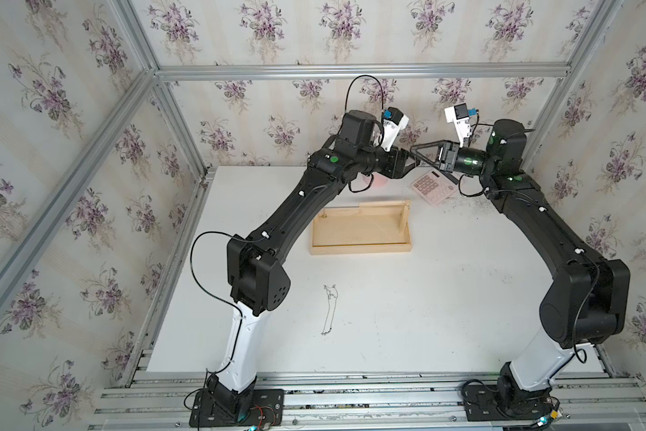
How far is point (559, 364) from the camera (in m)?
0.557
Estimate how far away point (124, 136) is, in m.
0.866
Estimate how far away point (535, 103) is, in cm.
106.9
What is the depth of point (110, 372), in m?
0.795
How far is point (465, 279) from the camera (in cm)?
94.9
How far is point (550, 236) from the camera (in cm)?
52.8
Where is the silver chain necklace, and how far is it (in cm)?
(332, 294), 92.2 cm
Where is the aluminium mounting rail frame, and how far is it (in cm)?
(136, 412), 75.1 cm
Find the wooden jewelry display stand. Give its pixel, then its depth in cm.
(384, 227), 106.7 cm
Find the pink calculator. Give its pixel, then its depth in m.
(433, 186), 1.159 m
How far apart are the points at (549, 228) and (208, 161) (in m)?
1.108
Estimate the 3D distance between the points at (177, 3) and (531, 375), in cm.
113.9
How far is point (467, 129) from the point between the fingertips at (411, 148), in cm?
12.6
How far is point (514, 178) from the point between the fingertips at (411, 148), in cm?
22.4
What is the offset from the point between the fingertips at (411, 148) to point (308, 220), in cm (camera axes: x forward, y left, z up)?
-17.6, 20.9, -15.0
